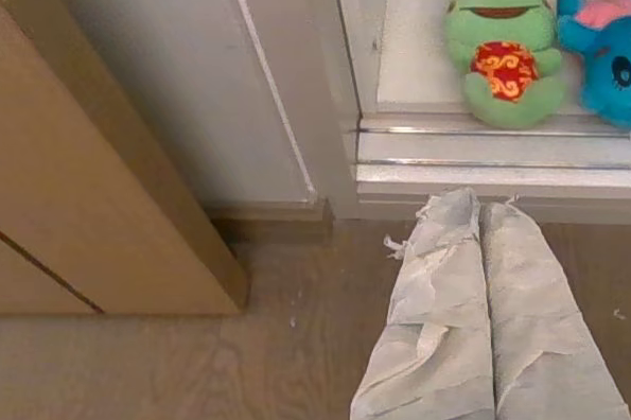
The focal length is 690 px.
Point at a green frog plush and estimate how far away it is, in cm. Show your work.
Location: (498, 16)
Endpoints: (451, 57), (554, 39)
Apparent size = √((554 − 451)² + (57 − 39)²) = 105 px
Actual size ≈ 11.1 cm
Distance from the camera = focal length × actual size ÷ apparent size = 690 × 11.1 ÷ 105 = 72.9 cm
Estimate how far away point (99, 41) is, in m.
0.521
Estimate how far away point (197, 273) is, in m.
0.645
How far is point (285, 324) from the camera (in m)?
0.770
